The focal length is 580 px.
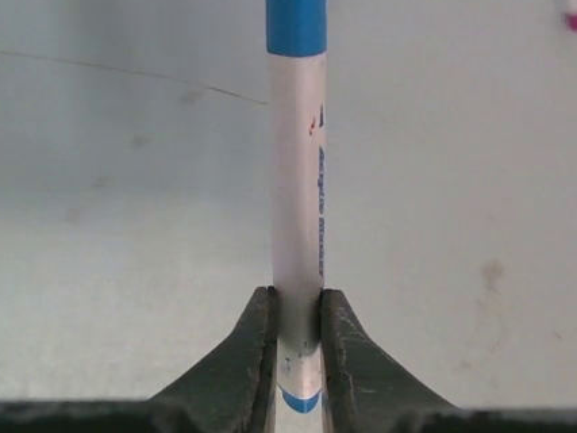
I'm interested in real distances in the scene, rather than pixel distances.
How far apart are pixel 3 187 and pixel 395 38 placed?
4.84 inches

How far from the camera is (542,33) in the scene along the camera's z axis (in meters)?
0.207

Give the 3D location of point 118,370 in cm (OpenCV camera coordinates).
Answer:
(-5.2, 4.7, 17.9)

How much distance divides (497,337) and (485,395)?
0.028m

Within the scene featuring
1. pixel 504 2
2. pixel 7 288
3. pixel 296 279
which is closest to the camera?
pixel 296 279

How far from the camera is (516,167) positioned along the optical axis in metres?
0.219

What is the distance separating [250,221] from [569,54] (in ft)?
0.446

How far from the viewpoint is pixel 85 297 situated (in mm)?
170

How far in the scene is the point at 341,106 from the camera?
184 millimetres

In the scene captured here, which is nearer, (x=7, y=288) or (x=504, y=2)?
(x=7, y=288)

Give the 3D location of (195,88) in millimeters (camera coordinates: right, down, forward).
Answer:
(-26, -36, 166)

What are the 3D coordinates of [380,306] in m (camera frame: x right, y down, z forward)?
(0.034, 0.033, 0.212)

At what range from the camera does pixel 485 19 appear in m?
0.196

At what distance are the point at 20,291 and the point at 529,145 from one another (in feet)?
0.594

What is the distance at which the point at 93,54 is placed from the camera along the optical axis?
15.4cm

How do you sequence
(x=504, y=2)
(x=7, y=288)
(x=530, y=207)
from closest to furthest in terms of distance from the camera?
(x=7, y=288) < (x=504, y=2) < (x=530, y=207)

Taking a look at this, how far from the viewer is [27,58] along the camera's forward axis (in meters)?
0.149

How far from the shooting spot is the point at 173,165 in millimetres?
169

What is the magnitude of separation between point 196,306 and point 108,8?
89 millimetres

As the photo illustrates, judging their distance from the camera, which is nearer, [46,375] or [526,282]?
[46,375]

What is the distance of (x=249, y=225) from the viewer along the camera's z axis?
0.183 meters

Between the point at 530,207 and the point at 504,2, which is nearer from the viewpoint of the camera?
the point at 504,2

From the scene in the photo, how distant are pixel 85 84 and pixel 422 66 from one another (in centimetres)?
10.5
